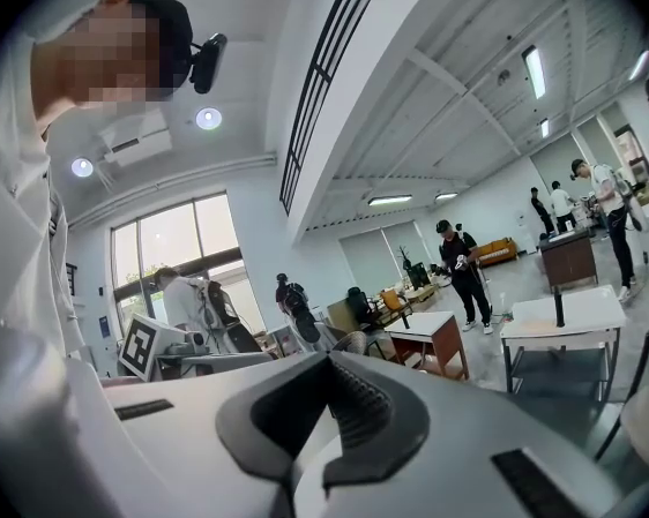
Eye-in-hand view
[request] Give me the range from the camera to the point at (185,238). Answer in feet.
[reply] 11.6 ft
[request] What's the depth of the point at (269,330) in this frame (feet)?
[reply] 11.4 ft
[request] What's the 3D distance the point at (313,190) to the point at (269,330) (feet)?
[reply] 9.6 ft
